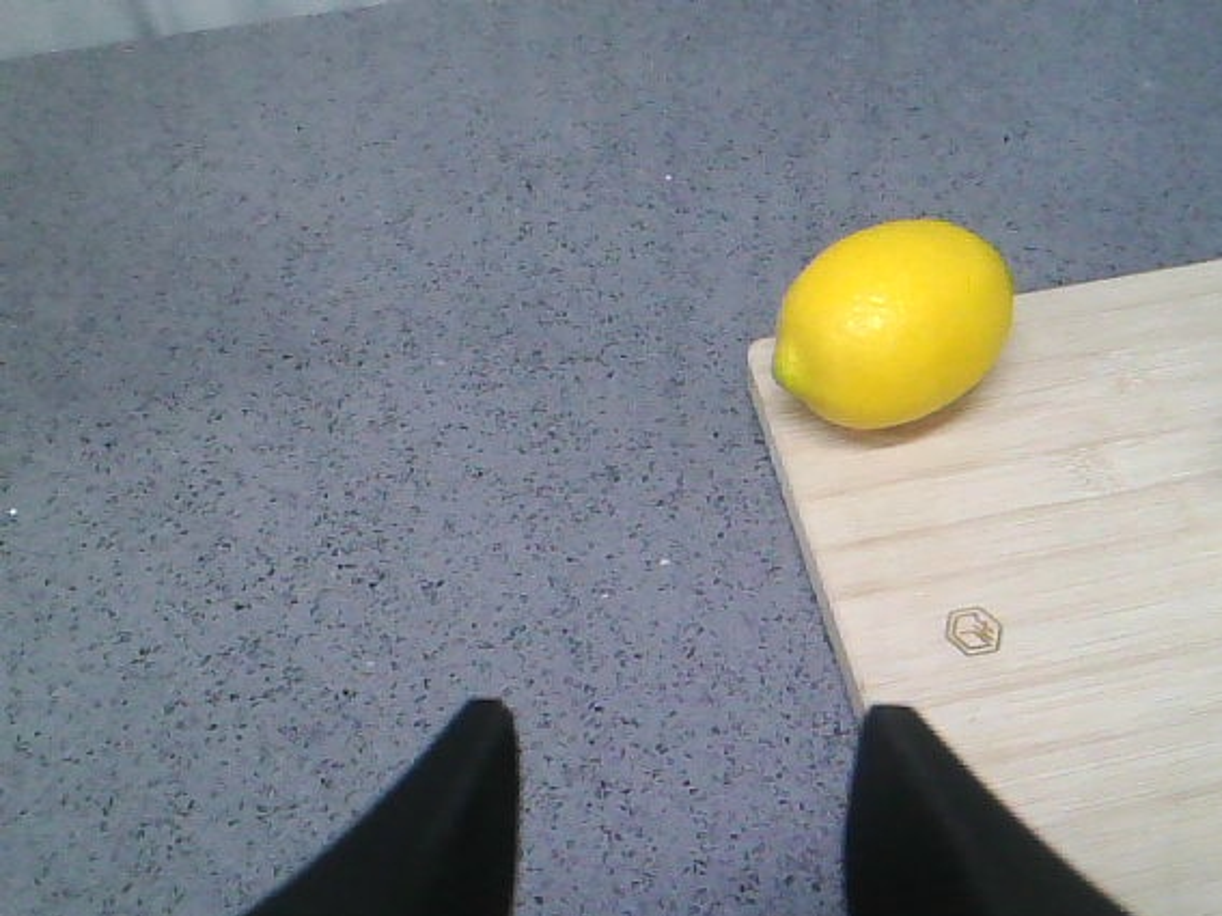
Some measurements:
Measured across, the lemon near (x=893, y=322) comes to 7.6 centimeters.
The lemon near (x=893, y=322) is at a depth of 33.3 centimeters.
